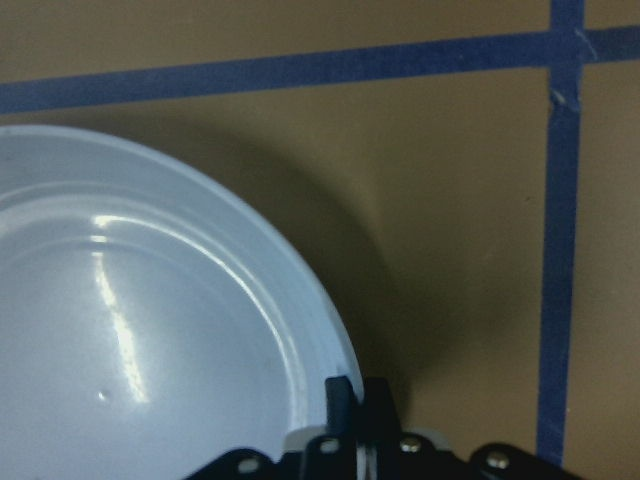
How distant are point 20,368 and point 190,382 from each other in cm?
6.7

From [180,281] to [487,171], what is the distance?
0.364 feet

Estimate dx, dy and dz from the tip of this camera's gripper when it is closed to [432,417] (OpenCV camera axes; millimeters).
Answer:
(28, 7, 8)

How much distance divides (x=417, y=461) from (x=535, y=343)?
7.5 cm

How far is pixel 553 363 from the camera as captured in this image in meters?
0.160

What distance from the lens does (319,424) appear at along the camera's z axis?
0.170 metres

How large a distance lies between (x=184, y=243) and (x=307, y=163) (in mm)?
52

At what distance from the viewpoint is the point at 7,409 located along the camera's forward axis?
0.601 ft

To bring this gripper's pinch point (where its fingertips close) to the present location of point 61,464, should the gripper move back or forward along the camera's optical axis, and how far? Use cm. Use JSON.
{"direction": "forward", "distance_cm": 2.6}

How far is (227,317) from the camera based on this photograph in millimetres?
168

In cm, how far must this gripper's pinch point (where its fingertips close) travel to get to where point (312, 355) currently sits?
2.3

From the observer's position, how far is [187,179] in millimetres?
154

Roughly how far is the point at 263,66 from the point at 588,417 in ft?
0.538

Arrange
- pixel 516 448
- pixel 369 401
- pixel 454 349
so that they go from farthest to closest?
pixel 454 349
pixel 369 401
pixel 516 448

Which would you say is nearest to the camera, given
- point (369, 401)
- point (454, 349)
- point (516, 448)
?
point (516, 448)

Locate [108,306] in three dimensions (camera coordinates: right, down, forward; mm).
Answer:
(-78, 24, 169)

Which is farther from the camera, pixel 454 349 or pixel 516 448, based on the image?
pixel 454 349

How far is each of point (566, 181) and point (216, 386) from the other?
0.462 ft

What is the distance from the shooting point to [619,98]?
0.141 metres

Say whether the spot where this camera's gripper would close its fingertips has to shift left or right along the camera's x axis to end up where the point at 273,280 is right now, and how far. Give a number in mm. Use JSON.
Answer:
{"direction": "left", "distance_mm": 29}

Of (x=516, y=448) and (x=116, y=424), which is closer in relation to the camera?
(x=516, y=448)

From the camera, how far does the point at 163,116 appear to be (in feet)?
0.505

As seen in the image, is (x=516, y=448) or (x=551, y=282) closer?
(x=516, y=448)

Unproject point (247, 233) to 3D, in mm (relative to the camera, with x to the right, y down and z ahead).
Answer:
(-25, -2, 156)

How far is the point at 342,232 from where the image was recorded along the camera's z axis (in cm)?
15.7

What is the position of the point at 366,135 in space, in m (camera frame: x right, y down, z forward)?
(0.014, -0.034, 0.149)

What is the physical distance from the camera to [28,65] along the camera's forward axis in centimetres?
15.4
